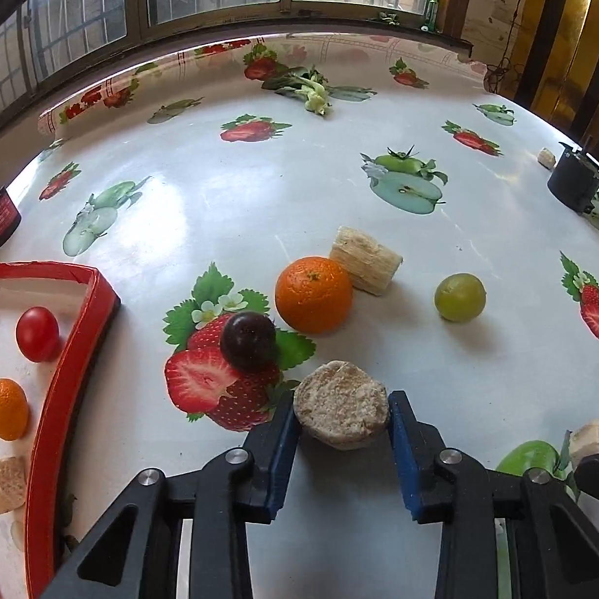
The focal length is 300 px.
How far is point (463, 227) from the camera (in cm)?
20.2
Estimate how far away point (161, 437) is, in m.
0.112
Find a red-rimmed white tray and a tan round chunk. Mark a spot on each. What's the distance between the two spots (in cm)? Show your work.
Red-rimmed white tray: at (84, 303), depth ≈ 10.8 cm
Tan round chunk: at (340, 403), depth ≈ 10.5 cm
Gap in the image plane ≈ 13.1 cm
Depth gap = 10.8 - 10.5 = 0.3 cm
Distance = √(gap in the image plane² + depth gap²) = √(13.1² + 0.3²) = 13.1 cm
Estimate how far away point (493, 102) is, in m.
0.413
